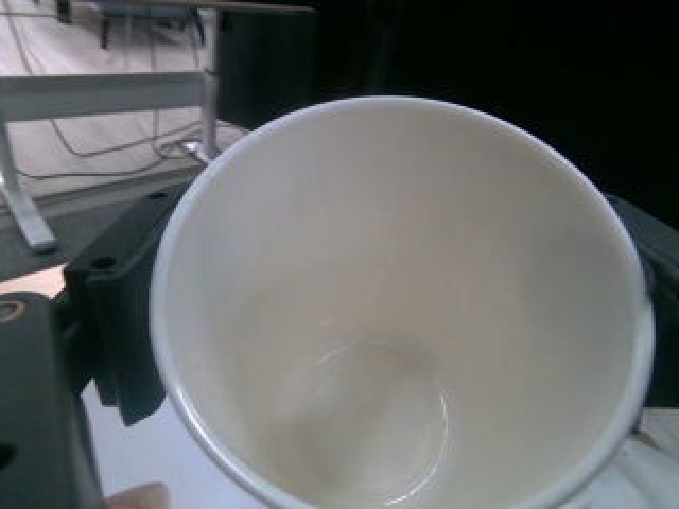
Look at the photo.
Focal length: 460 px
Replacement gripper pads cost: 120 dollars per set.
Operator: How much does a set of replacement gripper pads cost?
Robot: 120 dollars per set
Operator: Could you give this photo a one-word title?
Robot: Grasp
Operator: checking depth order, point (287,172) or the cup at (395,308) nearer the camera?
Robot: Depth-wise, of point (287,172) and the cup at (395,308), the nearer is point (287,172).
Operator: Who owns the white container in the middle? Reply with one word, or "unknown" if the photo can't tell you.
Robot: Unknown
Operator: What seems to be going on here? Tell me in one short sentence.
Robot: A dark gripper seems to be holding an empty white cup.
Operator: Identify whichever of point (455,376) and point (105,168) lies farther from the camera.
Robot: As for point (455,376) and point (105,168), the farther away is point (105,168).
